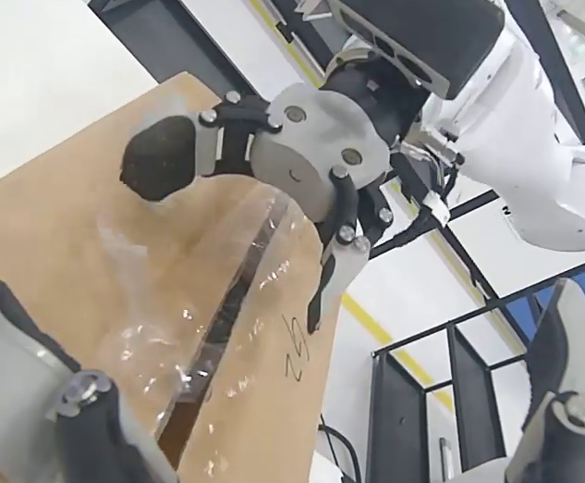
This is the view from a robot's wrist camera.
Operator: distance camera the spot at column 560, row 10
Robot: 478.4 centimeters
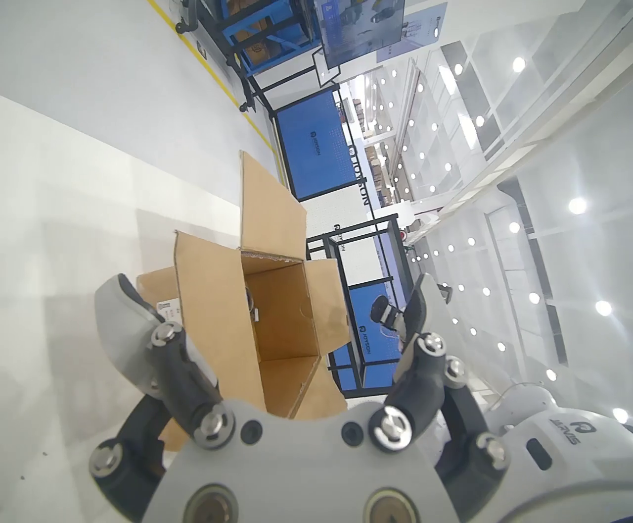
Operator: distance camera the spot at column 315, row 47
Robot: 246.4 centimeters
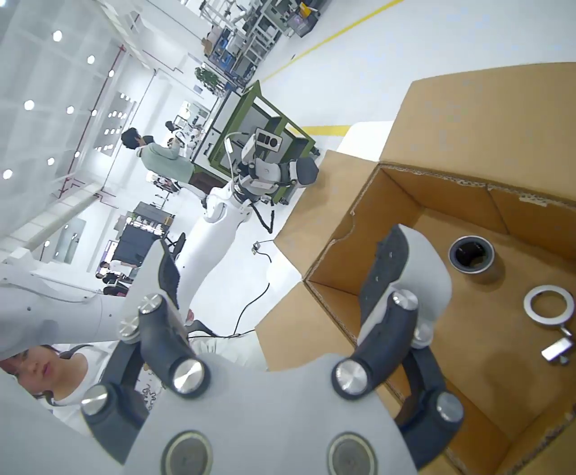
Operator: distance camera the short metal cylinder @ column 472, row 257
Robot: 28.6 centimeters
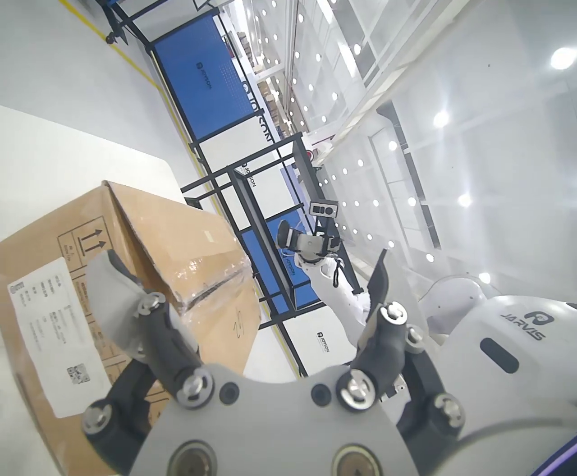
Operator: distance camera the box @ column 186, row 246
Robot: 23.6 centimeters
